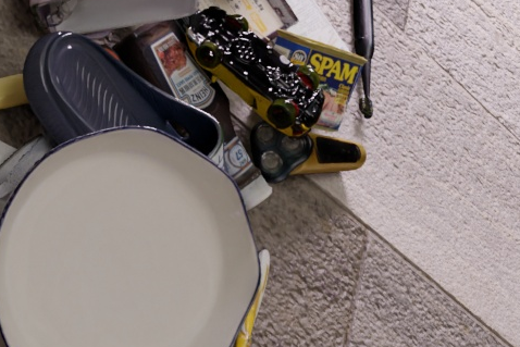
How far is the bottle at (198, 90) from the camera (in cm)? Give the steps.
Opposite edges: (134, 30), (271, 192)
Actual size parallel to the image plane ~ 19.7 cm
Apparent size = sqrt((271 - 134)**2 + (192 - 30)**2) = 212 px
Focal length ~ 1000 px
Depth = focal length * actual size / apparent size = 1000 * 19.7 / 212 = 92.9 cm
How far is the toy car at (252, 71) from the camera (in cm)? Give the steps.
Opposite edges: (179, 19), (317, 122)
Actual size parallel to the image plane ~ 16.2 cm
Apparent size = sqrt((317 - 179)**2 + (122 - 19)**2) = 172 px
Depth = focal length * actual size / apparent size = 1000 * 16.2 / 172 = 94.2 cm
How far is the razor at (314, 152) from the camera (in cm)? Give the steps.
Opposite edges: (249, 137), (364, 163)
Actual size parallel to the image plane ~ 11.8 cm
Apparent size = sqrt((364 - 249)**2 + (163 - 137)**2) = 118 px
Depth = focal length * actual size / apparent size = 1000 * 11.8 / 118 = 100.0 cm
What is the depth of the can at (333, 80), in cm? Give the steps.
Opposite edges: (269, 38), (360, 74)
Actual size parallel to the image plane ~ 9.9 cm
Apparent size = sqrt((360 - 269)**2 + (74 - 38)**2) = 98 px
Depth = focal length * actual size / apparent size = 1000 * 9.9 / 98 = 101.0 cm
